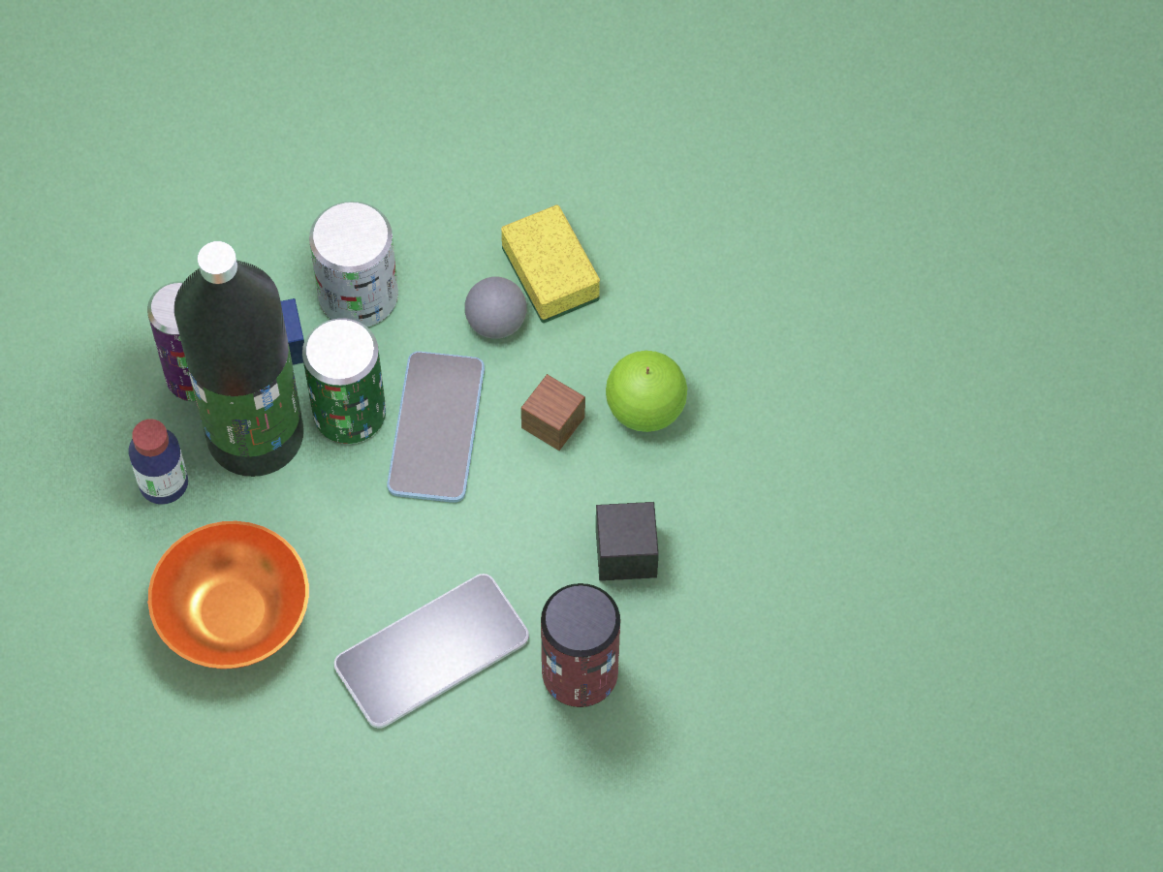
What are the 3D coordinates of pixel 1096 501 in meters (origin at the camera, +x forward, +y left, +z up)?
(2.492, -0.460, -0.058)

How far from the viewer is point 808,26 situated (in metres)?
2.722

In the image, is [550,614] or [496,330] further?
[496,330]

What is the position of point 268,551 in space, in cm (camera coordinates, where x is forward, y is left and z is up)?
(244.2, 27.3, -10.1)

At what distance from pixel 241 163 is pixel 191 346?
15.37 inches

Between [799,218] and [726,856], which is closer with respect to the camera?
[726,856]

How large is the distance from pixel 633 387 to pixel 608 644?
275mm

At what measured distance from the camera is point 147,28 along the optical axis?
8.915 feet

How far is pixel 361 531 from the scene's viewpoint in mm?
2475

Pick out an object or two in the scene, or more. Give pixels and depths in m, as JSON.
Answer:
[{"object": "cube", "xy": [626, 541], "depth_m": 2.416}, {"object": "block", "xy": [552, 412], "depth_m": 2.483}]

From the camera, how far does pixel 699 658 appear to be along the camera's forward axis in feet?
7.947

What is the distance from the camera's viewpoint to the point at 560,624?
230.4 cm

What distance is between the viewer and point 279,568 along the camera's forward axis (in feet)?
8.007

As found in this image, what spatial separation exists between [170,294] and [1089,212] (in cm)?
86.4

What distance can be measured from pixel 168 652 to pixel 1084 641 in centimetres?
79.7

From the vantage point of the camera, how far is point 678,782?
2371 mm

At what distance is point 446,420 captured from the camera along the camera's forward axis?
2517 millimetres

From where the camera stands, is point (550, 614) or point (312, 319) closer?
point (550, 614)
